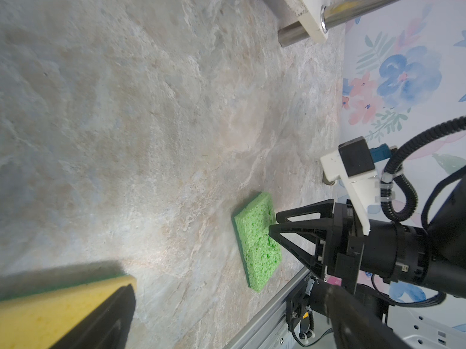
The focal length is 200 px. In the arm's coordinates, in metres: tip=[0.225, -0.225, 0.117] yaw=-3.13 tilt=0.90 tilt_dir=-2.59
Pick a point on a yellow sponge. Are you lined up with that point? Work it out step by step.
Yellow sponge: pixel (25, 317)
Going straight down, the gripper lands at: (132, 242)
Gap right in the picture ≈ -0.064 m
Gap up in the picture ≈ -0.017 m
Picture right, in the arm's axes = (cos(yaw), sin(yaw)) = (cos(-3.13), sin(-3.13)) = (-1.000, -0.012)
Picture up, in the arm's axes = (-sin(yaw), cos(yaw)) = (0.012, -1.000)
Move = gap right * picture right + gap up * picture up = -0.064 * (-1.000, -0.012) + (-0.017) * (0.012, -1.000) = (0.064, 0.018) m
Goal = tip + move = (0.225, -0.225) + (0.064, 0.018) = (0.289, -0.207) m
Distance to move = sqrt(0.064^2 + 0.018^2) = 0.066 m
Lined up (within 0.02 m)? 0.066 >= 0.02, so no
